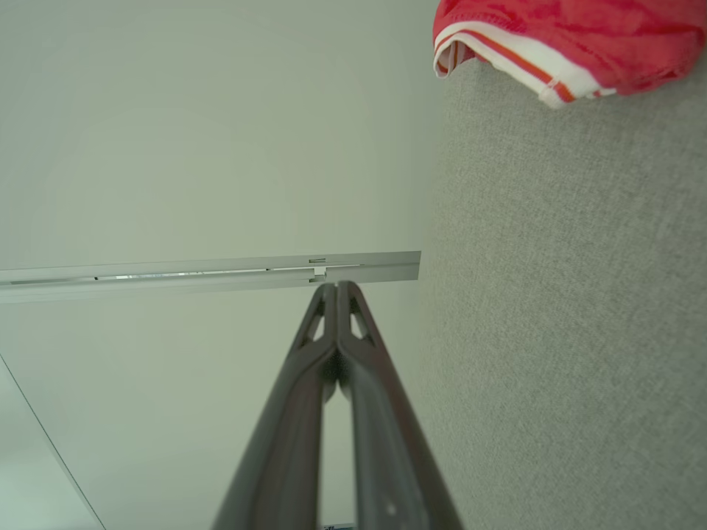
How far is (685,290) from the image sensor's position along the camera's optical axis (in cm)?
13.2

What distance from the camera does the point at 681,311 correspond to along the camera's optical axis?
0.134m

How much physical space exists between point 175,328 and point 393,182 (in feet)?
1.799

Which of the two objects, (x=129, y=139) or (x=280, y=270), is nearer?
(x=129, y=139)

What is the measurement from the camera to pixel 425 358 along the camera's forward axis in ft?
1.382

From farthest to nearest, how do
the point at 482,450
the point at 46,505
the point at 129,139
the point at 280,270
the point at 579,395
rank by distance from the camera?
1. the point at 46,505
2. the point at 280,270
3. the point at 129,139
4. the point at 482,450
5. the point at 579,395

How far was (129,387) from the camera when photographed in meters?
0.814

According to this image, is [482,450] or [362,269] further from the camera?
[362,269]

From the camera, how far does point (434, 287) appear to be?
38.2cm

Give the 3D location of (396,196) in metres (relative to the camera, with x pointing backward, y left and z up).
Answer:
(-0.714, -0.082, 0.133)

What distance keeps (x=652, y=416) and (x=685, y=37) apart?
13.3 centimetres

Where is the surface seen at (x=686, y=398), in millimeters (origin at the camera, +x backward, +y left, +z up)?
(-133, -117, -47)

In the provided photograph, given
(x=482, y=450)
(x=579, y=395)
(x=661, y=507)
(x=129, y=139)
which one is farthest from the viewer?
(x=129, y=139)

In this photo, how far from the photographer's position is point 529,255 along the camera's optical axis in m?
0.216

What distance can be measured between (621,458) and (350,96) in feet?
1.956

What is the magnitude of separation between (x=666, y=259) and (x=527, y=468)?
0.150 m

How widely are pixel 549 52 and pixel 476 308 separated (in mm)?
178

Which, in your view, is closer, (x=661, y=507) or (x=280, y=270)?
(x=661, y=507)

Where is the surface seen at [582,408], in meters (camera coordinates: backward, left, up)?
(-0.180, -0.108, -0.069)

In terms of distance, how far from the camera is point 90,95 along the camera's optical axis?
55.1 centimetres

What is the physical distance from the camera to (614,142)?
158mm

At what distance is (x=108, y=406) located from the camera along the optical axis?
32.66 inches

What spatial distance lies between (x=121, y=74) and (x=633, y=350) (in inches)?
27.90
